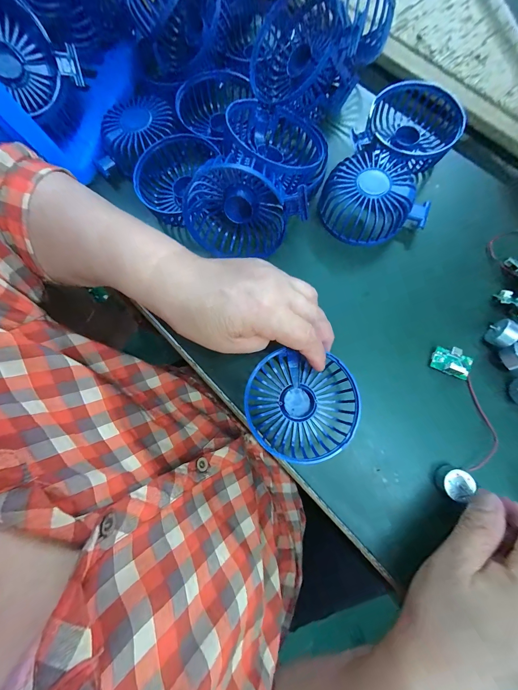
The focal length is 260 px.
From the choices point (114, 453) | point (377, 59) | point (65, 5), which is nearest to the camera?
point (114, 453)

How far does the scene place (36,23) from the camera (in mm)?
237

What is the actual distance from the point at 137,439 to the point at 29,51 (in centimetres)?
37.9

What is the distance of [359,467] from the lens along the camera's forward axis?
0.732ft

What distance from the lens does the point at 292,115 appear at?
0.257 meters

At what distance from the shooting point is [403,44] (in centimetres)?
29.3

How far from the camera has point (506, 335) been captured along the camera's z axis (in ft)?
0.729

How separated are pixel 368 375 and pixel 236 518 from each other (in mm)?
186

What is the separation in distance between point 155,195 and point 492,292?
1.176 feet

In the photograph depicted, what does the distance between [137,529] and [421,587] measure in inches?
7.73

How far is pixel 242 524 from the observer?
24.8cm

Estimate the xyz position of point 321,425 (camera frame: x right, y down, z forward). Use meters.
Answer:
(0.054, 0.071, 0.229)

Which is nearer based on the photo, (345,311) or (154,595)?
(154,595)

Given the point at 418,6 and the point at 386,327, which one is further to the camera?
the point at 418,6

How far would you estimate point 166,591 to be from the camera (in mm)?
166

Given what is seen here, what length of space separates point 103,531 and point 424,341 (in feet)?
0.954

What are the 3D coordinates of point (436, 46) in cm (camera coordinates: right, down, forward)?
(19.4, -32.7, 28.8)

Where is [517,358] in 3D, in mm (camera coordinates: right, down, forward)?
(218, 11, 222)

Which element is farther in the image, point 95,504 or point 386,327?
point 386,327

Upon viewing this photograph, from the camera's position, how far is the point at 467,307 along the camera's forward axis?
252mm

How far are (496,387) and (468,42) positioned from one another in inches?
14.64

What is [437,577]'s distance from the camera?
0.172m

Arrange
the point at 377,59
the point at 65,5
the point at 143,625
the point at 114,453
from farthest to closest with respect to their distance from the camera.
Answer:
the point at 377,59, the point at 65,5, the point at 114,453, the point at 143,625
